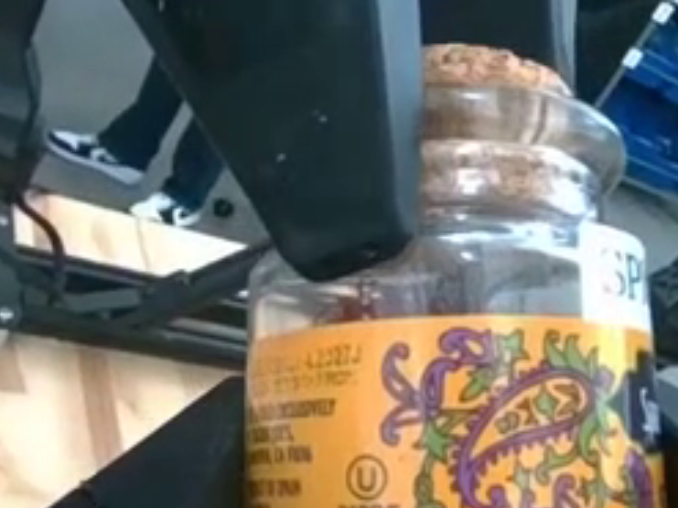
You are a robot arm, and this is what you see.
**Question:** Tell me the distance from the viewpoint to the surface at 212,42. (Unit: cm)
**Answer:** Close to 8.5 centimetres.

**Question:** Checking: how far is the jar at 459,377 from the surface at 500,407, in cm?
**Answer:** About 0.4 centimetres.

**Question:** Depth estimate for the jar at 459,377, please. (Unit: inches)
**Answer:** It's roughly 3.0 inches from the lens.

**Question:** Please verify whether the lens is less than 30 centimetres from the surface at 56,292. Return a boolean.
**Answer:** false

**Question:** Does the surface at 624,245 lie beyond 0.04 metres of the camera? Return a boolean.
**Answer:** true

